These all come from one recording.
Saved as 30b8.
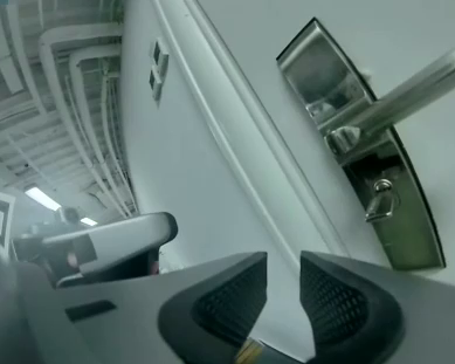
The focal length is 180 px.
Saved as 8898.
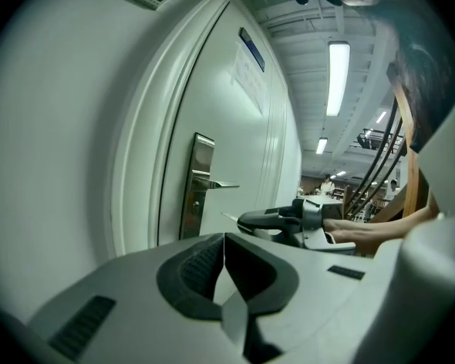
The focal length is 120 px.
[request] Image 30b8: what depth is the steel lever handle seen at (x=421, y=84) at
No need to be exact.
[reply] It's about 50 mm away.
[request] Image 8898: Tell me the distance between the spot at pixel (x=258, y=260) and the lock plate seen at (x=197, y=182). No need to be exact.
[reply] 262 mm or so.
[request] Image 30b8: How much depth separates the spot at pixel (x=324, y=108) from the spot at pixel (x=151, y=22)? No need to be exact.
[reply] Around 307 mm, I think.
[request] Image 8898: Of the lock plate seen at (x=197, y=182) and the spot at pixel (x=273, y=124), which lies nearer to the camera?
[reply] It's the lock plate seen at (x=197, y=182).
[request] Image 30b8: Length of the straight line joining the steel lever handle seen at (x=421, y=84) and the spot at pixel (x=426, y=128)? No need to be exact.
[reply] Approximately 72 mm.
